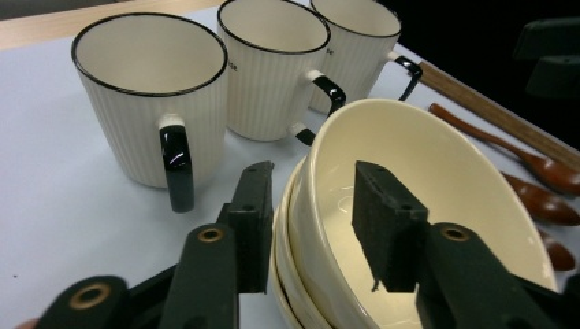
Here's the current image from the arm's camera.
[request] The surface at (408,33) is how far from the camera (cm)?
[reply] Somewhere near 92 cm.
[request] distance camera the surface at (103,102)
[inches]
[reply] It's about 6 in away.
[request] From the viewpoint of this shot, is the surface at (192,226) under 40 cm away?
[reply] Yes
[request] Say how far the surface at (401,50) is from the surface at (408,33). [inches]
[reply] 23 in
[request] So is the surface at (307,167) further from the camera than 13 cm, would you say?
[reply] No
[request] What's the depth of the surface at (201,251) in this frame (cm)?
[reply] Looks like 6 cm.
